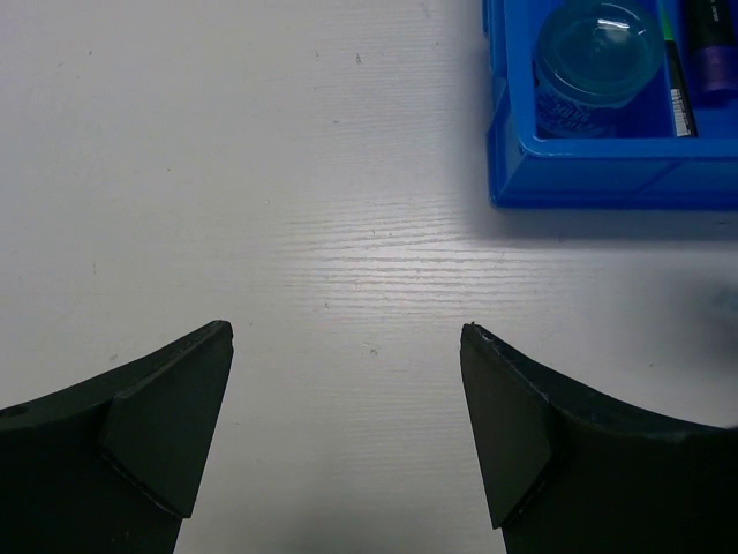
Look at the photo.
remaining stroke from the jaw tips to the blue tray located at <641, 167> (m) = 0.114
end effector lateral offset to the blue tray located at <641, 167> (m; positive means right) = 0.152
